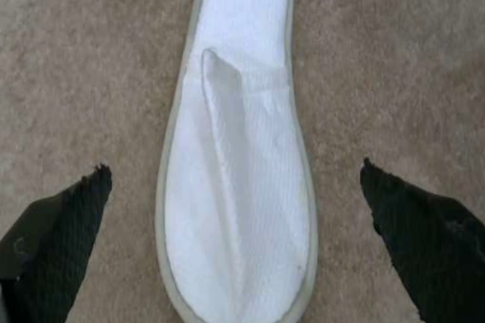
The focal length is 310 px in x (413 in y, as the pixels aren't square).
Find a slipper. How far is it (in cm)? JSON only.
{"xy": [237, 238], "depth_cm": 18.8}
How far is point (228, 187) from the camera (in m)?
0.193
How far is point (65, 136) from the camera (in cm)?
24.5
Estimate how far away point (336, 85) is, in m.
0.268
